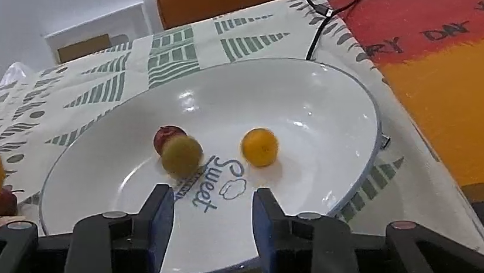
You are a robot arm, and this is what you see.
Width of the dull yellow-green fruit seen at (181, 158) please. Answer in centimeters.
2.6
Determine the physical width of the smaller smooth orange fruit seen at (259, 144). Answer in centimeters.
2.2
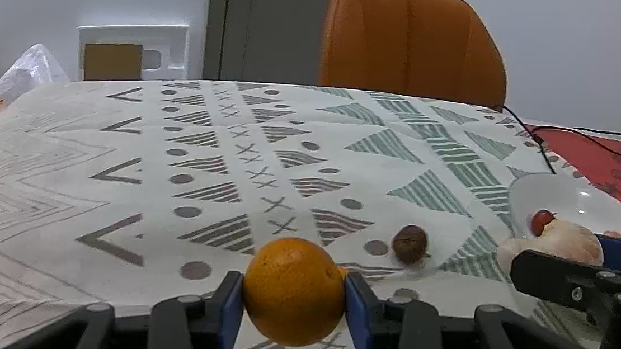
Width of the big orange please. Answer in centimeters.
3.2
